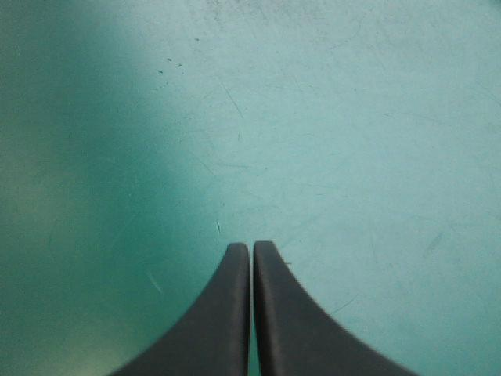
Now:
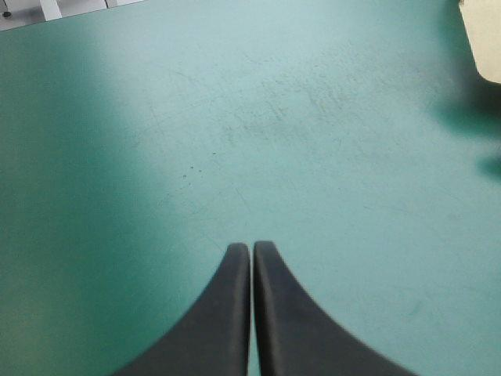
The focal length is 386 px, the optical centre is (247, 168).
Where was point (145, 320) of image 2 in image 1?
[125, 255]
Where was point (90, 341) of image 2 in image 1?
[64, 278]
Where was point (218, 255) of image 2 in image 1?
[207, 178]
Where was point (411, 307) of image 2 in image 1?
[429, 239]
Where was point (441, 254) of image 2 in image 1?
[471, 176]
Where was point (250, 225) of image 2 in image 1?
[244, 140]
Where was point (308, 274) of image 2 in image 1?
[313, 201]
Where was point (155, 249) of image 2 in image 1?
[130, 169]
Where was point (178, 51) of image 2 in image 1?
out of view
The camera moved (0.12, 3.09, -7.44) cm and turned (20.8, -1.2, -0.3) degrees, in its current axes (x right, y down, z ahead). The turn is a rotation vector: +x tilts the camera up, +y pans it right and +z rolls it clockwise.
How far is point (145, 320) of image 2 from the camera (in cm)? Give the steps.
Match in image 1: (125, 255)
Lens distortion: small
With the camera's turn undone = (125, 255) rotated by (-20.8, 1.2, 0.3) degrees = (113, 421)
Shift in y = 421 - 320 = 101 px
Pixels from centre = 421 - 168 = 253 px
Depth = (focal length * move down - pixels from centre * move ahead) / shift = (386 * 3.09 - 253 * (-7.44)) / 101 = (1192.74 - (-1882.32)) / 101 = 3075.06 / 101 = 30.4 cm
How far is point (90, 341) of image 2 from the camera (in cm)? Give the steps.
Match in image 1: (64, 278)
Lens distortion: small
With the camera's turn undone = (64, 278) rotated by (-20.8, 1.2, 0.3) degrees = (38, 452)
Shift in y = 452 - 341 = 111 px
Pixels from centre = 452 - 168 = 284 px
Depth = (focal length * move down - pixels from centre * move ahead) / shift = (386 * 3.09 - 284 * (-7.44)) / 111 = (1192.74 - (-2112.96)) / 111 = 3305.7 / 111 = 29.8 cm
